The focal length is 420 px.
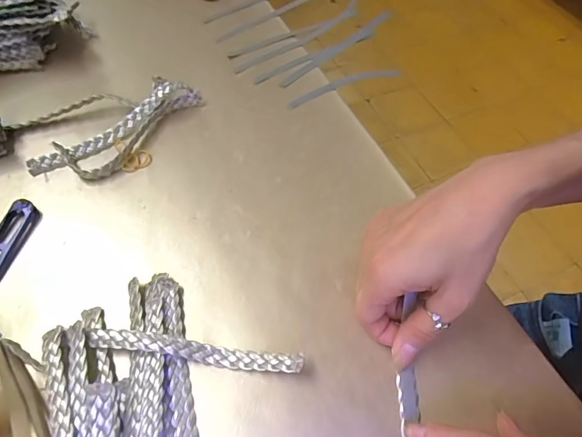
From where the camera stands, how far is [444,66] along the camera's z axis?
5.027ft

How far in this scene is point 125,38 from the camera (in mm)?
447

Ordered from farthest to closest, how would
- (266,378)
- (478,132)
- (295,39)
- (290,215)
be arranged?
(478,132)
(295,39)
(290,215)
(266,378)

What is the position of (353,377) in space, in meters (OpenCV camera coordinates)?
(0.041, 0.103, 0.273)

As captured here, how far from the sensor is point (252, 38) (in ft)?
1.486

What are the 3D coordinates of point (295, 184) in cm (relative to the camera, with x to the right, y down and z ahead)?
(0.4, -2.9, 35.5)

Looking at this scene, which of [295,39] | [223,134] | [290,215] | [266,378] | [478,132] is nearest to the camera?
[266,378]

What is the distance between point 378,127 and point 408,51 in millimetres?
336

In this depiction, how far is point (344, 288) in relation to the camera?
304mm

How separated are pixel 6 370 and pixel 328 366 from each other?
0.201 m

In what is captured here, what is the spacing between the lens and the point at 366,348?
0.930 ft

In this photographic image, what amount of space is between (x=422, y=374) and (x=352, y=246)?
101mm

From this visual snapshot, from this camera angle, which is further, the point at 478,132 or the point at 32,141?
the point at 478,132

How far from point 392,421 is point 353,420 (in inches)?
0.96

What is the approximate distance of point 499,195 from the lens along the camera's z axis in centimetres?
23.7

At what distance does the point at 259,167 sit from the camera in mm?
363

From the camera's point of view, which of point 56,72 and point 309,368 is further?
point 56,72

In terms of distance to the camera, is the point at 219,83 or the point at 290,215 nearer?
the point at 290,215

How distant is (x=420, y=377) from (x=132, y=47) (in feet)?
1.361

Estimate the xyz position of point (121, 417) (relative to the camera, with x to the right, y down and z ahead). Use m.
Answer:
(-0.102, 0.120, 0.253)

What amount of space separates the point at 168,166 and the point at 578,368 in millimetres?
364

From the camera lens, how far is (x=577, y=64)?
4.965 ft

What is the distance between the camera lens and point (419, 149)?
4.420 feet
